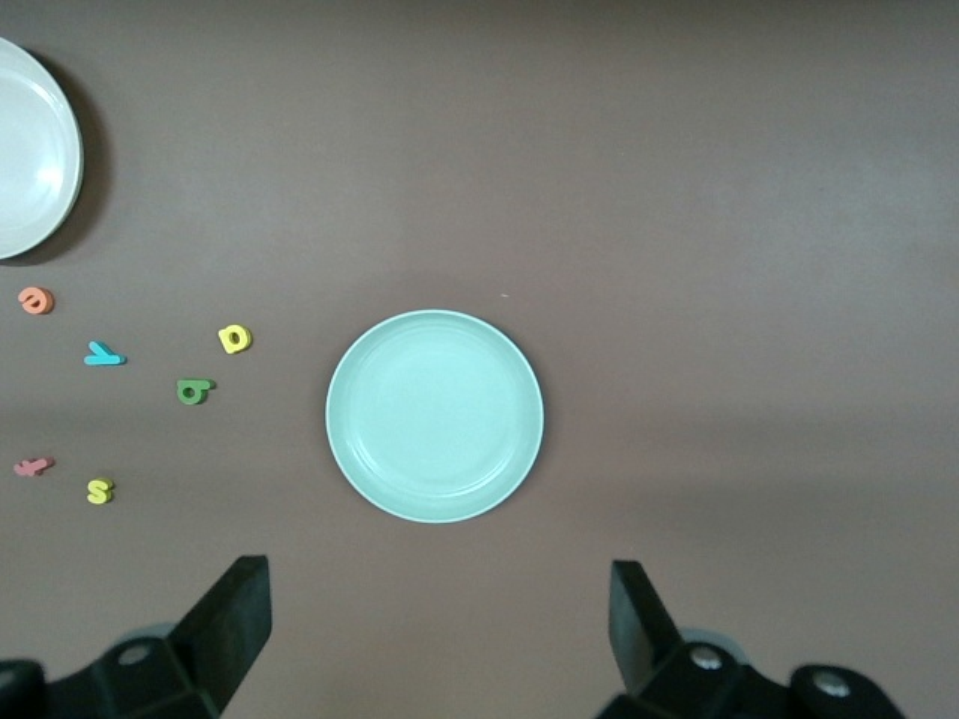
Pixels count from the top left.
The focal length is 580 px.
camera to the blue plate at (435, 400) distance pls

0.546 metres.

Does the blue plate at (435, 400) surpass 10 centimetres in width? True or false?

true

